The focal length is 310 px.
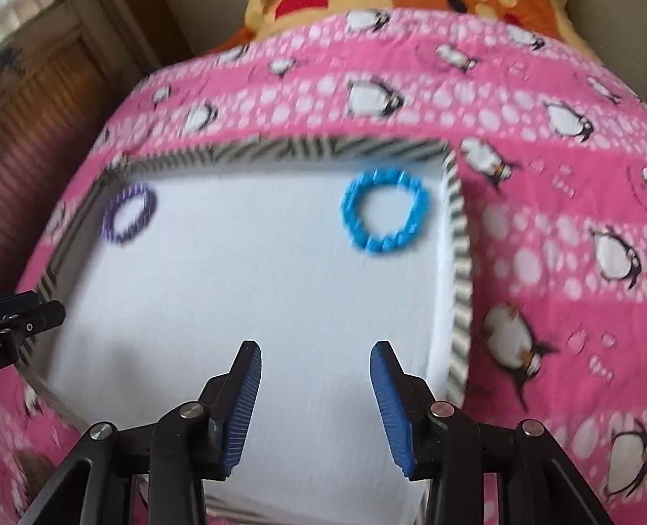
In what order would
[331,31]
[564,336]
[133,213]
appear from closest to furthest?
1. [564,336]
2. [133,213]
3. [331,31]

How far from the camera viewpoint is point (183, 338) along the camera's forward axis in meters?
0.185

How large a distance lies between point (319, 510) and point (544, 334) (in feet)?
0.514

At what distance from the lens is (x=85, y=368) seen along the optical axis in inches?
7.36

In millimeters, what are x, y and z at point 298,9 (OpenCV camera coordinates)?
(-30, -348, 326)

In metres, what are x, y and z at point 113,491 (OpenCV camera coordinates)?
(-0.048, 0.052, 0.045)

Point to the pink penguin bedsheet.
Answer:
(587, 226)

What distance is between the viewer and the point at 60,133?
387 mm

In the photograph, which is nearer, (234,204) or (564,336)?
(564,336)

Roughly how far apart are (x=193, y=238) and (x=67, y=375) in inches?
6.59

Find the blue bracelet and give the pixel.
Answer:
(384, 211)

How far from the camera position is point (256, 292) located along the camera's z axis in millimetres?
191

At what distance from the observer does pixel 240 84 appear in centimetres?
31.6

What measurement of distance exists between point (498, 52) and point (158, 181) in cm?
38.4

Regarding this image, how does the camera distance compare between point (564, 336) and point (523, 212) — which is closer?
point (564, 336)

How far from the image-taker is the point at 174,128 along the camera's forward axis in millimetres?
316

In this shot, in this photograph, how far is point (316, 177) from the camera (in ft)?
0.742

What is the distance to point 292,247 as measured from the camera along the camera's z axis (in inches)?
7.96

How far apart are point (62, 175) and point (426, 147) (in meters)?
0.604
